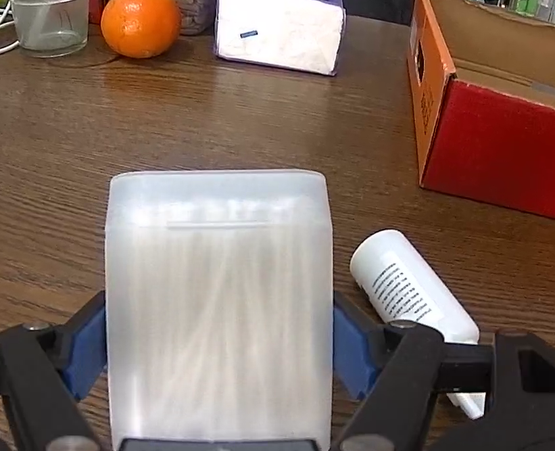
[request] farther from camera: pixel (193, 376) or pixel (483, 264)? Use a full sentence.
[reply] Ranking pixel (193, 376) and pixel (483, 264) by depth, the farther comes out as pixel (483, 264).
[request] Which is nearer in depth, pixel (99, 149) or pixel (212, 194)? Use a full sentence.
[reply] Checking pixel (99, 149) against pixel (212, 194), the one with less depth is pixel (212, 194).
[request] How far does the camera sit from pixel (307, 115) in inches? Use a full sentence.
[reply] The distance between the lens and pixel (307, 115) is 13.0 inches.
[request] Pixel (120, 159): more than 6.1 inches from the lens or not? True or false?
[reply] True
